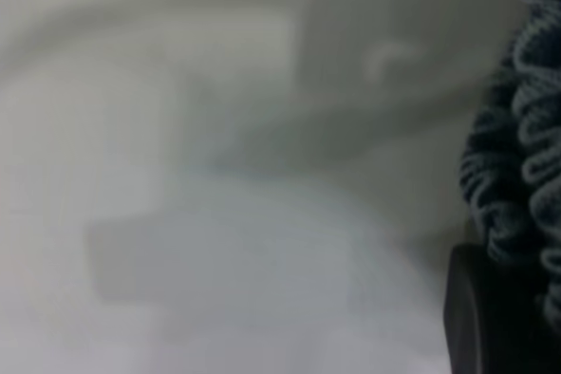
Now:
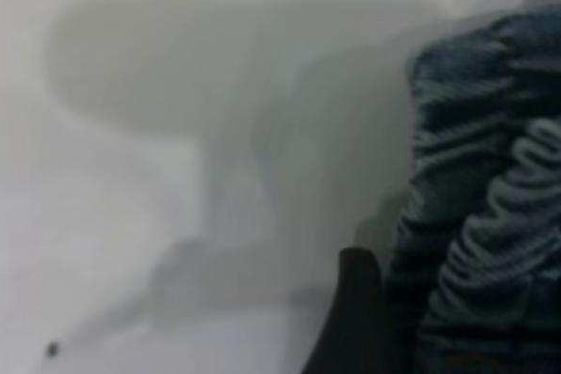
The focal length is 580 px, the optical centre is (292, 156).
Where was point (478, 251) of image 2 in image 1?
moved
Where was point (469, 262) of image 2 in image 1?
on the gripper
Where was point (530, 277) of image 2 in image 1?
on the gripper
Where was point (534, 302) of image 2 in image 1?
on the gripper
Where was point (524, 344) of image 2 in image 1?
on the gripper
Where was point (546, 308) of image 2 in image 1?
on the gripper
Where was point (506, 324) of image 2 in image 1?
on the gripper
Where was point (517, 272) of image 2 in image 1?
on the gripper
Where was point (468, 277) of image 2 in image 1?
on the gripper
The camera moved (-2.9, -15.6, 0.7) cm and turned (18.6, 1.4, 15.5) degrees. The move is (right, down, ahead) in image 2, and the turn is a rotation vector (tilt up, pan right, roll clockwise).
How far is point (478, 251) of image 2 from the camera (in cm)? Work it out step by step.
Match in image 1: it moved, so can't triangulate
Estimated depth ≈ 11.3 cm
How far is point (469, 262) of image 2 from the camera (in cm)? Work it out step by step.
Match in image 1: it moves with the camera, so can't triangulate
Estimated depth ≈ 11.7 cm
